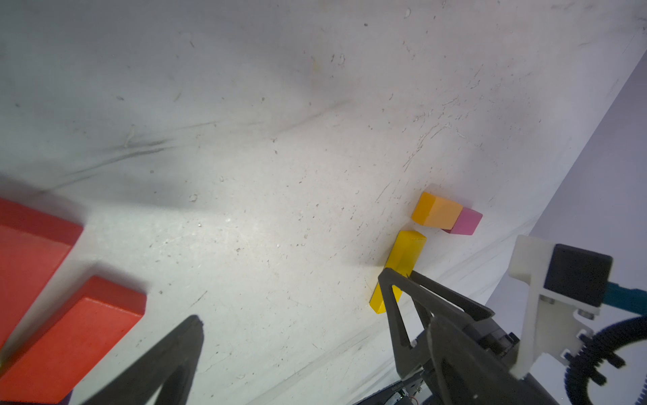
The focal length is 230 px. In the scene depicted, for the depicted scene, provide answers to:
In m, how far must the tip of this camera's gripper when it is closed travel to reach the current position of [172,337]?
0.054

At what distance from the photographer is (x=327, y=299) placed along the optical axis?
21.8 cm

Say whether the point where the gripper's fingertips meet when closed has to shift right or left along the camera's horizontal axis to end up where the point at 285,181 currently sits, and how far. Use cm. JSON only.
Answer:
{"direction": "left", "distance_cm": 2.1}

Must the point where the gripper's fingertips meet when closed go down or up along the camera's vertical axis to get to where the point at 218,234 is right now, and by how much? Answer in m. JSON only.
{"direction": "up", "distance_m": 0.031}

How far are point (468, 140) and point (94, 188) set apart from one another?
0.289m

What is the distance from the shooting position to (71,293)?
4.41 inches

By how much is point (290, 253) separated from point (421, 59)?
162 millimetres

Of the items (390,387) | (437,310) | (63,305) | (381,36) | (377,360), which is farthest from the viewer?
(390,387)

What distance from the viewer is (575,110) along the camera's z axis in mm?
340

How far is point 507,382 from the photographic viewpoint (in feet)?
0.204

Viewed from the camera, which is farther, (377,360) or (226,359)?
(377,360)

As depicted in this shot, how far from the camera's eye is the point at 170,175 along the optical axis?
11.3 centimetres

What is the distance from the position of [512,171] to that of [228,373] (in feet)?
1.328

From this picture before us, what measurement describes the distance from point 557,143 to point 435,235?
0.907 feet

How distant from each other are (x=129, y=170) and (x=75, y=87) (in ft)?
0.110

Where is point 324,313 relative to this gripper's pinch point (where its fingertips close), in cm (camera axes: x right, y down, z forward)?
(0.6, 5.4, 12.9)

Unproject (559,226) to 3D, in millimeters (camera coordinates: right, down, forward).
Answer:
(507, 54, 475)

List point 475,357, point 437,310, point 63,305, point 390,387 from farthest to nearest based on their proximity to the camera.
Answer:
point 390,387 → point 437,310 → point 63,305 → point 475,357

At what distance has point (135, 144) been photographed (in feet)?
0.335

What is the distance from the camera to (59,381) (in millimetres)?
111

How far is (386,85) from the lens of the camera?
0.510 feet

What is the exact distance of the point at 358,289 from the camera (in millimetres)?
237

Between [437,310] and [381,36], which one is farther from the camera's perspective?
[437,310]

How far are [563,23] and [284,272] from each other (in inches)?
14.19

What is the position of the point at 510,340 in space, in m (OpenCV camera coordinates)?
(0.153, 0.105, 0.181)

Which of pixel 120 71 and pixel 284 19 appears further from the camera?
pixel 284 19

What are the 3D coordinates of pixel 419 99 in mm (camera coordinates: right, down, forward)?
(79, -73, 176)
